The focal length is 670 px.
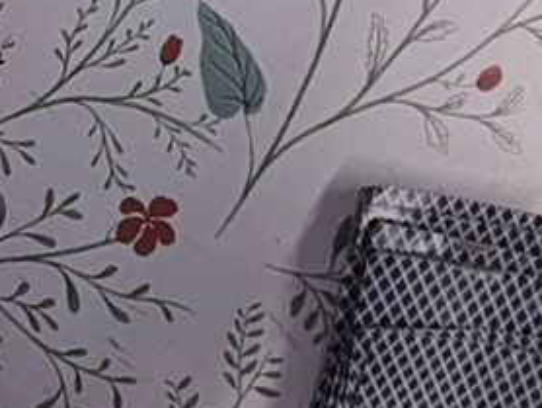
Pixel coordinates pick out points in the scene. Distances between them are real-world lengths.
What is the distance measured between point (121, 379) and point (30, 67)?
9.8 cm

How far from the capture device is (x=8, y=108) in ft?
0.615

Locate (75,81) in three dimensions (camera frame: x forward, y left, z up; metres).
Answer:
(0.184, 0.057, 0.035)

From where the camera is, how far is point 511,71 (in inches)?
6.70

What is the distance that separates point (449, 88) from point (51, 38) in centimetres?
11.4

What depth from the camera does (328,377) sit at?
170 millimetres

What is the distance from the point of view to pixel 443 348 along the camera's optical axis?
6.33 inches

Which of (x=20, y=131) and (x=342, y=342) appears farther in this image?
(x=20, y=131)

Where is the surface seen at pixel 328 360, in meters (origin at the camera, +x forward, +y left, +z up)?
(0.170, -0.015, -0.041)

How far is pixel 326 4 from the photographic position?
173 mm

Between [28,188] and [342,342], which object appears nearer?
[342,342]

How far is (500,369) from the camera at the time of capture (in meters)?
0.159

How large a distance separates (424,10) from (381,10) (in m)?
0.012

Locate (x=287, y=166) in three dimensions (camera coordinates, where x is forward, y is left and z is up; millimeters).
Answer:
(181, -5, 10)

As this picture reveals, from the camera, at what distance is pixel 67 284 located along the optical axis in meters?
0.194

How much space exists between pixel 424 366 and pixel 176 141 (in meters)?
0.090

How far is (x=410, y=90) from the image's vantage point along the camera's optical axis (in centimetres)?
17.4

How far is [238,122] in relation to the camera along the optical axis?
0.180 meters

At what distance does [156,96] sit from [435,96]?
0.077 metres

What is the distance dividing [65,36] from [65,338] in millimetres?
91
